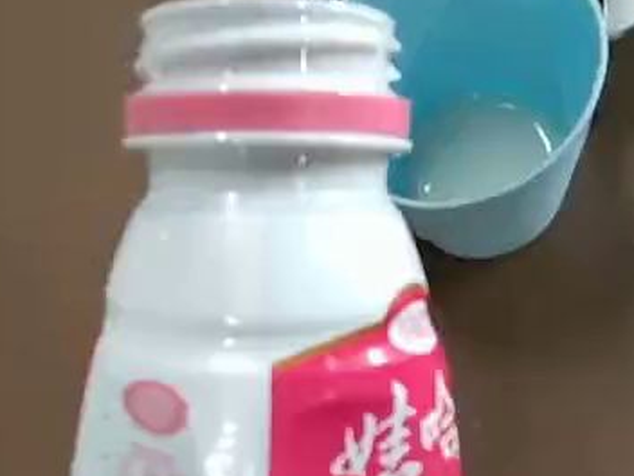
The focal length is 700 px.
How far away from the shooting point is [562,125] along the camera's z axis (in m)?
0.23

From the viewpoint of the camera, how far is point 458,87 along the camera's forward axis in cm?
24.4

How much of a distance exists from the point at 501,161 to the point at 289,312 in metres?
0.18

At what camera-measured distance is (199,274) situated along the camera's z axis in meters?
0.09

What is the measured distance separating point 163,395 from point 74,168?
0.853 feet

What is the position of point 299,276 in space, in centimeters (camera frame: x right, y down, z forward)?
(-0.2, 0.5, 8.6)

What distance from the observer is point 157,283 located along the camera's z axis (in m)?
0.09

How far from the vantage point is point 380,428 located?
0.08 metres

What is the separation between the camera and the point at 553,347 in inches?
9.15

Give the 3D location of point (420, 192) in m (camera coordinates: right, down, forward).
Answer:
(0.037, -0.016, 0.253)

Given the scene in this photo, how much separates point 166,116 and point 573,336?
0.596ft

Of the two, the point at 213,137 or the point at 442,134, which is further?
the point at 442,134

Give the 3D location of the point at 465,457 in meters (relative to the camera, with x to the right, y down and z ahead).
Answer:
(0.050, 0.074, 0.230)

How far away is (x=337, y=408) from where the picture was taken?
82 millimetres

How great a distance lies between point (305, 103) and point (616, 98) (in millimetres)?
198

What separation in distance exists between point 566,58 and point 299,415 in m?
0.16

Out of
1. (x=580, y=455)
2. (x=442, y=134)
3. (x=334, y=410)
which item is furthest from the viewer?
(x=442, y=134)

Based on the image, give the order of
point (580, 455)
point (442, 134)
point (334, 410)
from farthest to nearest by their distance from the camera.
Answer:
point (442, 134)
point (580, 455)
point (334, 410)

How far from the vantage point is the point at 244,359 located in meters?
0.08

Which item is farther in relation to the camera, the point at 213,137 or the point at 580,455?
the point at 580,455

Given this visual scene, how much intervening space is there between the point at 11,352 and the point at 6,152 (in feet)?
0.33

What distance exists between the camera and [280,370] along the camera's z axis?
0.272 ft
